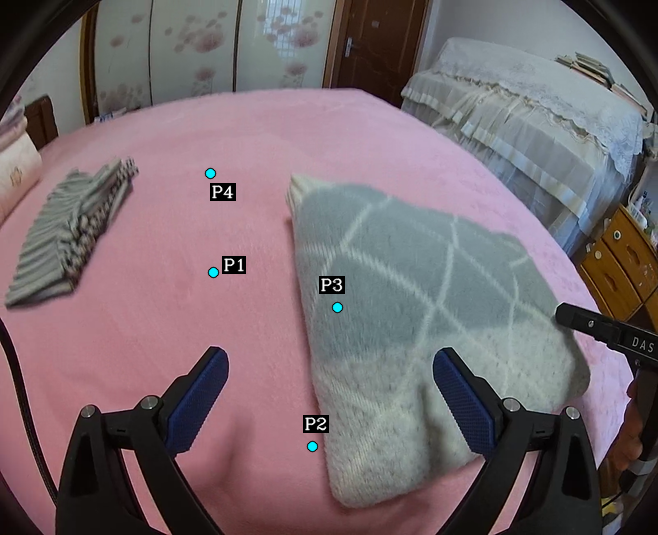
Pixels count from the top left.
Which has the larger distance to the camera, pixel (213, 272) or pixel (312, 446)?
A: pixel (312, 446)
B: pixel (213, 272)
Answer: B: pixel (213, 272)
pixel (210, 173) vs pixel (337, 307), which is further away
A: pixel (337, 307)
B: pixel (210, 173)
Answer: B: pixel (210, 173)
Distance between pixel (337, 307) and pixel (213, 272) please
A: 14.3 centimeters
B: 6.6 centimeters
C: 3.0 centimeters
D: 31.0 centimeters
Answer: A: 14.3 centimeters
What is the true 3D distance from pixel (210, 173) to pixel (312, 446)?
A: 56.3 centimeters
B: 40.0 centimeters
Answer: B: 40.0 centimeters
